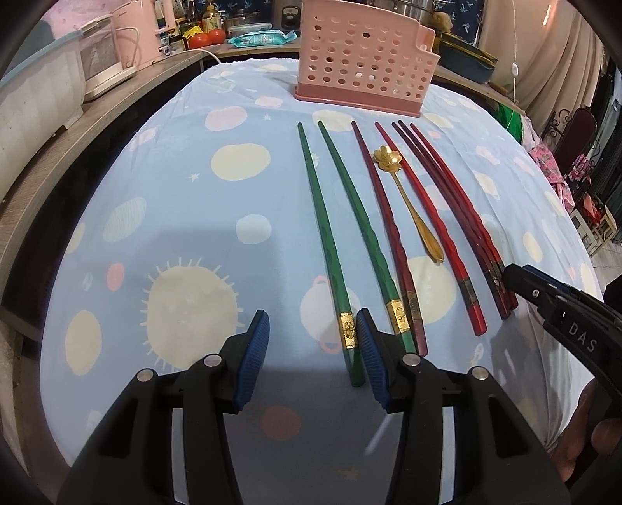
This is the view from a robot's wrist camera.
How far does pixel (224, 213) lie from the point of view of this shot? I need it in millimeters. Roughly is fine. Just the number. 158
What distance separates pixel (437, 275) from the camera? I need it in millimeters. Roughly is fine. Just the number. 144
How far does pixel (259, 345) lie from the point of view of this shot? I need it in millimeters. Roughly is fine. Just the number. 101
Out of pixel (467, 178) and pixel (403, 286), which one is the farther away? pixel (467, 178)
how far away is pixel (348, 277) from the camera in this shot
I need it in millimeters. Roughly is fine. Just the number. 140
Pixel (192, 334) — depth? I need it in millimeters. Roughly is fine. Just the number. 114
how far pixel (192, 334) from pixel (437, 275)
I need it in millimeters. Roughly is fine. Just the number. 155
